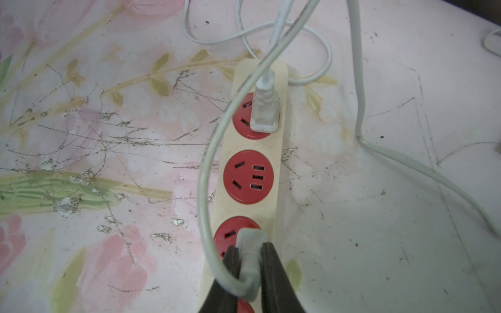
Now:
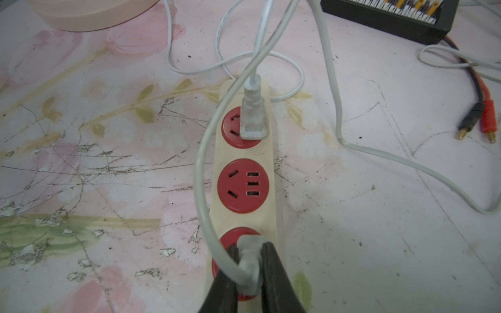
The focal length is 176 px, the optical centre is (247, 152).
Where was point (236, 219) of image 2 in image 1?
[238, 208]
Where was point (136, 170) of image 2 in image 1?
[151, 143]
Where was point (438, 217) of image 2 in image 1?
[446, 233]
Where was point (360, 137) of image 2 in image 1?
[382, 136]
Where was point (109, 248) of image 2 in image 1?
[129, 210]
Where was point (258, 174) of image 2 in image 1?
[264, 168]
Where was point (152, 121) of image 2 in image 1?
[167, 95]
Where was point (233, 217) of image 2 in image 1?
[236, 206]
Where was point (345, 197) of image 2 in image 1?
[351, 197]
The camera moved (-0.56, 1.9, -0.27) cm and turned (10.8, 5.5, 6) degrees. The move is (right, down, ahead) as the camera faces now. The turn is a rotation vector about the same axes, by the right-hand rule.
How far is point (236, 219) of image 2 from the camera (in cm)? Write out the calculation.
Same point in image 1: (238, 208)
Lens distortion: small
Corrected for the turn = (238, 208) rotated by (-10.8, -5.5, -6) degrees = (228, 250)
Shift in y = 250 - 219 = 31 px
Pixels from centre = 250 - 152 = 98 px
Depth = (focal length * move down - pixels from centre * move ahead) / shift = (176 * 1.9 - 98 * (-0.27)) / 31 = (334.4 - (-26.46)) / 31 = 360.86 / 31 = 11.6 cm
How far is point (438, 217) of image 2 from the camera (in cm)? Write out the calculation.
Same point in image 1: (446, 233)
Lens distortion: small, but non-square pixels can throw off triangulation
Depth ≈ 13.8 cm
